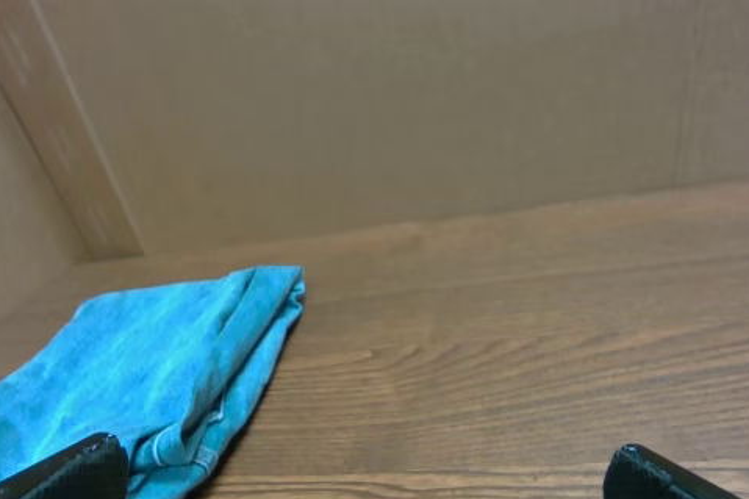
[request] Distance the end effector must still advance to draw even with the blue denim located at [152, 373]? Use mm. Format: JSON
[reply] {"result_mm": 237}
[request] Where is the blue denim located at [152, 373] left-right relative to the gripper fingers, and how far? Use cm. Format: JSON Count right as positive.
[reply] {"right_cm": -16.2}
